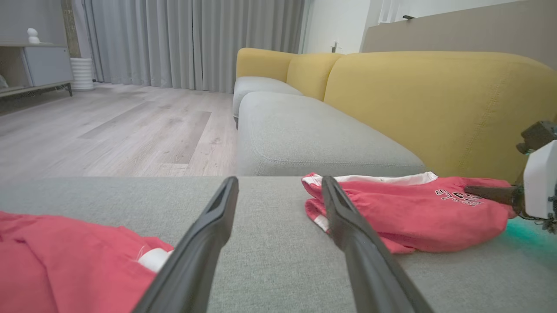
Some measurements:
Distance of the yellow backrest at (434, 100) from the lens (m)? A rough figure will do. It's about 0.69 m away.
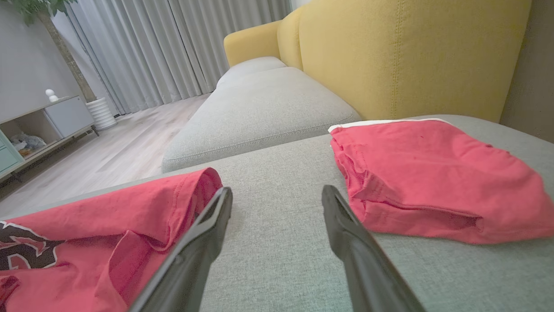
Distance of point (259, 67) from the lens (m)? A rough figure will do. It's about 1.78 m away.
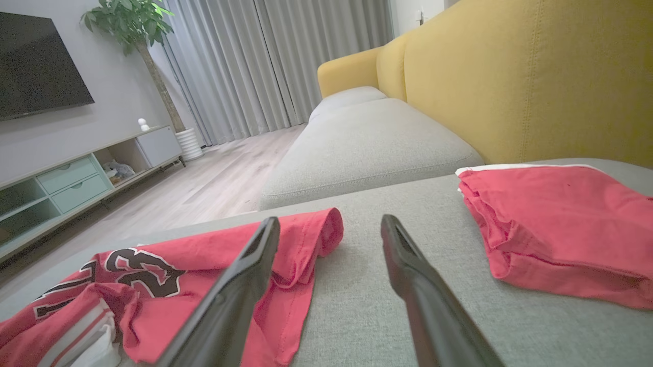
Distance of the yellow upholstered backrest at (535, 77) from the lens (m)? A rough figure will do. It's about 0.43 m away.
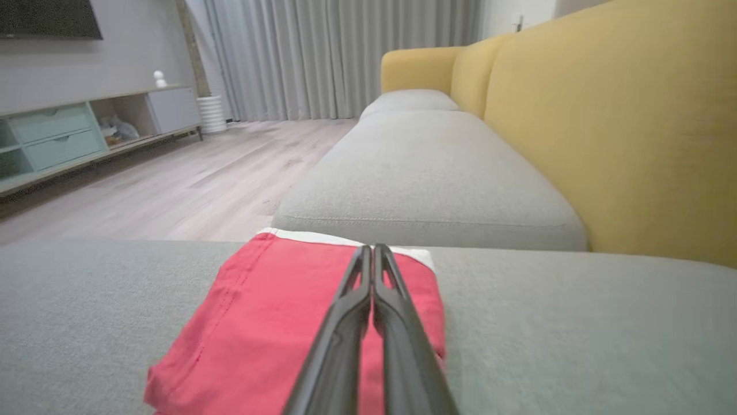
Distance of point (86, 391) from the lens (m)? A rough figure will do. It's about 0.18 m away.
